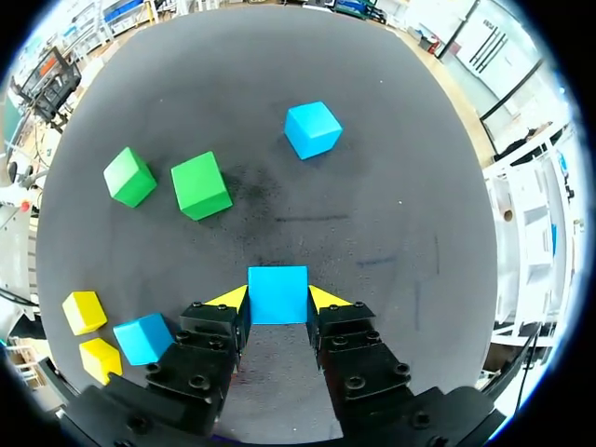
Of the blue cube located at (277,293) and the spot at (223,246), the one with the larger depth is the spot at (223,246).
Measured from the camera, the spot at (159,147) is 14cm away.
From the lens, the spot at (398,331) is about 12cm away.
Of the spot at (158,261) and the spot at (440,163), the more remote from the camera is the spot at (440,163).
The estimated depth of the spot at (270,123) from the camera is 15cm.
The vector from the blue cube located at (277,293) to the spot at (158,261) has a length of 9cm.
